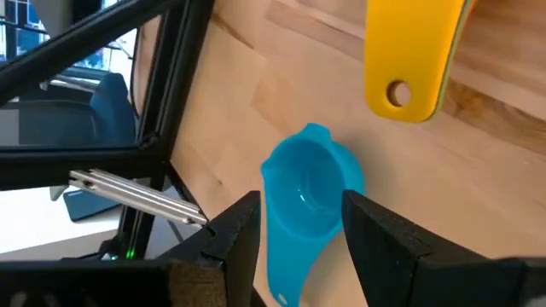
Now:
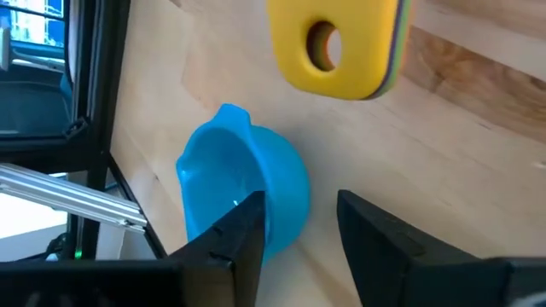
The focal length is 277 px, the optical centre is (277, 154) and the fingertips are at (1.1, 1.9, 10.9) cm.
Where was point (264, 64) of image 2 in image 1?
[326, 95]
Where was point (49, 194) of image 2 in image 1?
[129, 195]
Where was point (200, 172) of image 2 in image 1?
[282, 172]
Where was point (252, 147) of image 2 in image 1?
[332, 153]
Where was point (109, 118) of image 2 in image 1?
[173, 133]
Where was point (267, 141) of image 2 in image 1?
[340, 147]
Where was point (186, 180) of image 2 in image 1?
[270, 178]
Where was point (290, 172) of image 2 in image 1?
[356, 170]
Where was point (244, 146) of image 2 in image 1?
[326, 153]
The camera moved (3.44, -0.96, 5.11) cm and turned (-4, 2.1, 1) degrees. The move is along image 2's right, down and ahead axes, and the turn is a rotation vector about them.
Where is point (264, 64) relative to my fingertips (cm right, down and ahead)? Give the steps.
In image 1: (326, 95)
Lens distortion: small
With the camera's turn undone = (326, 95) rotated by (4, -2.1, -1) degrees = (315, 74)
Disparity in x = 315 - 264 = 51 px
Pixels from centre = 315 - 277 = 38 px
Depth = (focal length × move right - pixels from centre × move ahead) / disparity = (277 × 3.44 - 38 × 5.11) / 51 = (952.88 - 194.18) / 51 = 758.7 / 51 = 14.9 cm
Right of the camera = (x - centre x) × depth / focal length = (264 - 277) × 14.9 / 277 = -0.7 cm
Down from the camera = (y - centre y) × depth / focal length = (64 - 154) × 14.9 / 277 = -4.8 cm
From the fingertips = (right, down, depth) - fingertips = (-0.7, -4.8, 14.9) - (1.1, 1.9, 10.9) = (-1.8, -6.7, 4.0) cm
Between the fingers? no
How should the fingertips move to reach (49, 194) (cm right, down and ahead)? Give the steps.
In image 1: (129, 195)
Lens distortion: small
With the camera's turn undone = (129, 195) rotated by (4, -2.1, -1) degrees = (118, 179)
Disparity in x = 118 - 49 = 69 px
Pixels from centre = 118 - 277 = -159 px
Depth = (focal length × move right - pixels from centre × move ahead) / disparity = (277 × 3.44 - (-159) × 5.11) / 69 = (952.88 - (-812.49)) / 69 = 1765.37 / 69 = 25.6 cm
Right of the camera ≈ -21.5 cm
Down from the camera ≈ 3.8 cm
From the fingertips = (right, down, depth) - fingertips = (-21.5, 3.8, 25.6) - (1.1, 1.9, 10.9) = (-22.6, 1.9, 14.7) cm
Between the fingers? no
